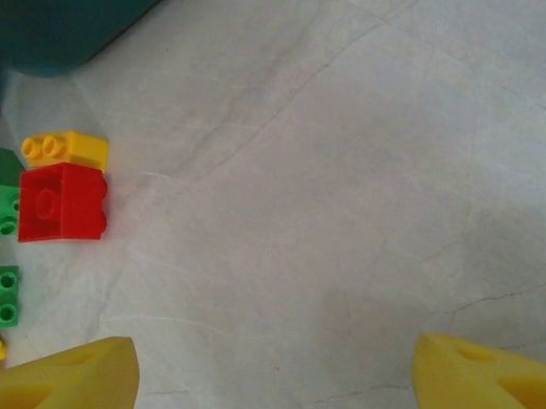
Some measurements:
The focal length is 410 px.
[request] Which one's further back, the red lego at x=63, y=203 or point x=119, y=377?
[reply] That would be the red lego at x=63, y=203.
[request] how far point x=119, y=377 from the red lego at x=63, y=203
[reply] About 10.2 cm apart.
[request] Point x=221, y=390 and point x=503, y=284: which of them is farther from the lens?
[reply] The farther one is point x=221, y=390.
